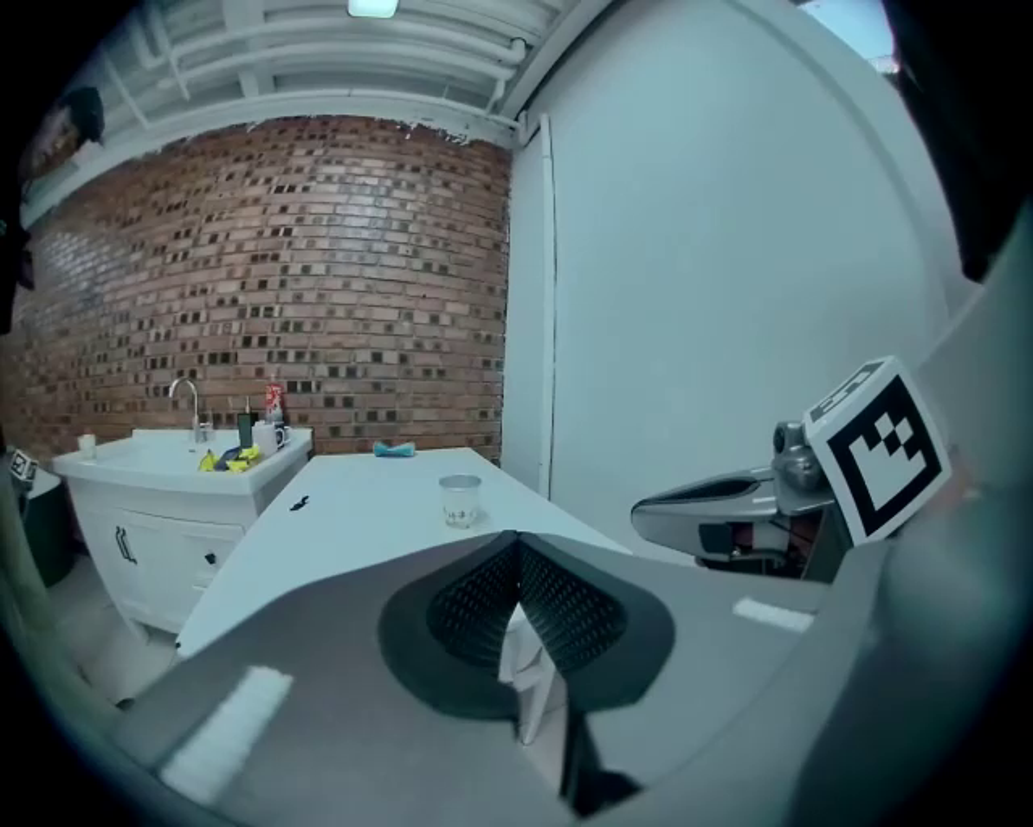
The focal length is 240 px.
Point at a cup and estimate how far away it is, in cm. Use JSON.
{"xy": [460, 490], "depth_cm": 37.6}
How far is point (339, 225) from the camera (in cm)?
74.3
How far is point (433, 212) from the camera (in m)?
0.91
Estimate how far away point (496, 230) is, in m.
1.06
